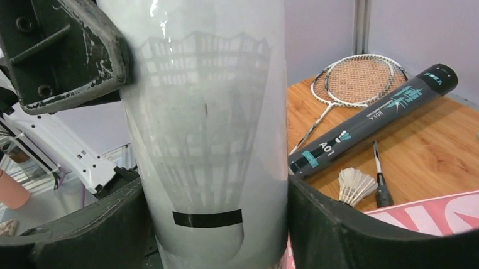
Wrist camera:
> If you rotated the image a full 360 degrees, which side of the white tube @ (205, 98) would the feather shuttlecock @ (359, 185) be on, left or right?
right
> With image rows numbered from the top starting at zero, is the row number of the feather shuttlecock @ (359, 185) smaller than that of the white tube @ (205, 98)?
no
> If the camera faces along -z, as in OpenGL, which would have the larger z coordinate, the feather shuttlecock @ (359, 185) or the white tube @ (205, 98)?
the white tube
> If I put my fingers on the right side of the feather shuttlecock @ (359, 185), from the camera's view, are they between the feather shuttlecock @ (359, 185) and the white tube @ (205, 98)?
no
